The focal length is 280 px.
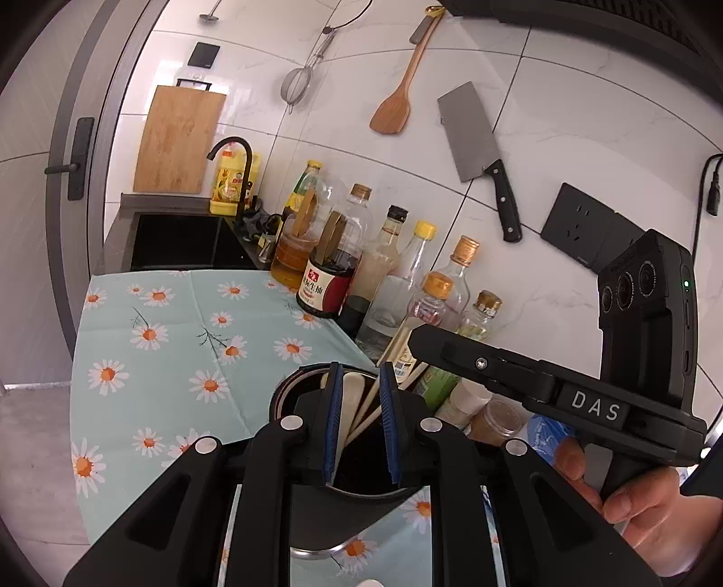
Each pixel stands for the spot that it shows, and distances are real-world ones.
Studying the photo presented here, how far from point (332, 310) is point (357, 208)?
19.9 cm

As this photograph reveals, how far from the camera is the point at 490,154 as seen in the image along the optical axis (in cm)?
35.0

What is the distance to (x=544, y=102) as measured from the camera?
27.7 centimetres

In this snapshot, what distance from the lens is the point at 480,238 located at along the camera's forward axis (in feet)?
1.30

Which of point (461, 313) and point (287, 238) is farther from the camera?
point (287, 238)

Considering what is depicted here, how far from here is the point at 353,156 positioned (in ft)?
1.92

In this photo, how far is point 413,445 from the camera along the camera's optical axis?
0.244 ft

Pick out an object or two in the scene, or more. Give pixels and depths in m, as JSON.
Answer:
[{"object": "dark round metal holder", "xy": [312, 510], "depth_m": 0.120}]

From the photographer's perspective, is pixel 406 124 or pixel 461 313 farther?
pixel 406 124

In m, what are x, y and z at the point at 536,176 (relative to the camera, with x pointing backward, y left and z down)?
(-0.316, -0.249, -0.180)

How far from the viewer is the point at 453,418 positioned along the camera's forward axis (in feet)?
1.18

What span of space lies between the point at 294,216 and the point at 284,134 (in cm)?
50.3

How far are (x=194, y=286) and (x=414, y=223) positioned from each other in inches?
17.01

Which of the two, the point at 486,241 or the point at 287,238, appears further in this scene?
the point at 287,238

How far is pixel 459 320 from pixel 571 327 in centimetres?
16.5

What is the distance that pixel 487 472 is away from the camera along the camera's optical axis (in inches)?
2.48

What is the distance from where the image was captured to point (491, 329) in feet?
1.28

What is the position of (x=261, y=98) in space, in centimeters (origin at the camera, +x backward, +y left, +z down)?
(-74.1, 35.8, -71.5)
